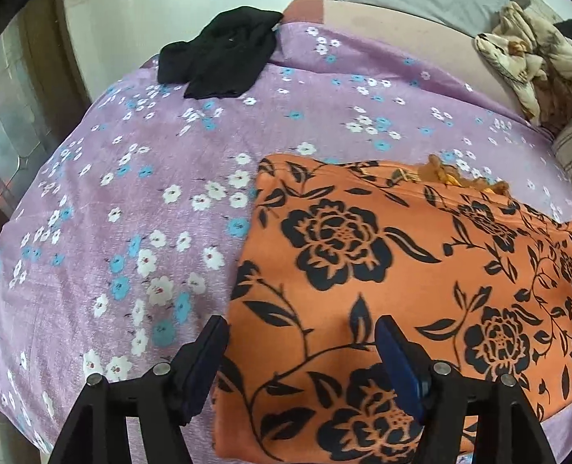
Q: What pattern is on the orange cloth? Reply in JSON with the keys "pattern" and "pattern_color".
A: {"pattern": "flowers and leaves", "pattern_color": "black"}
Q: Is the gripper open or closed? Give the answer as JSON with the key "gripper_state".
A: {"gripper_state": "open"}
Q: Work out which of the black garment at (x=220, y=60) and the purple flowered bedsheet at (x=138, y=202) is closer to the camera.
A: the purple flowered bedsheet
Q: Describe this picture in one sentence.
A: A black gripper is over a bed with a purple flowered sheet, where an orange cloth with black flowers is spread out and other pieces of fabric lie further back.
